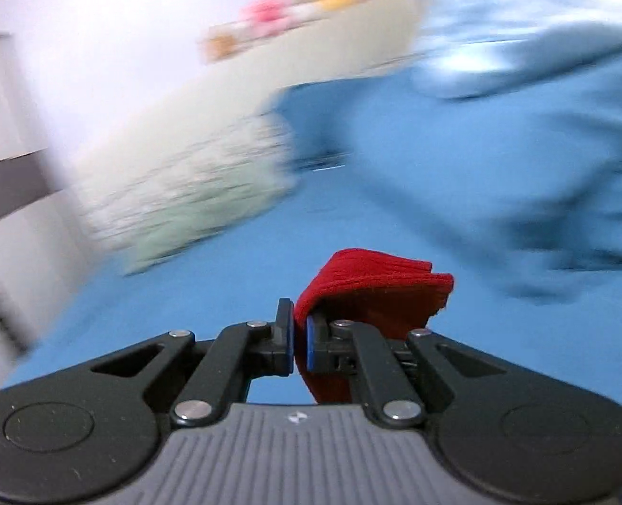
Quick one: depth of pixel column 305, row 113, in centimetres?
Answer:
Approximately 131.1 centimetres.
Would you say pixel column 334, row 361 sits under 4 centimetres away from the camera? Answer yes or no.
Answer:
no
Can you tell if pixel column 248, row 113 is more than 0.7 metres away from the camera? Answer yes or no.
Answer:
yes
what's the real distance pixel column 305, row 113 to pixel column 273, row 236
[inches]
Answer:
Estimated: 26.2 inches.
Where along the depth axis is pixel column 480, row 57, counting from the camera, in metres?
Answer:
I'd say 0.356 metres.
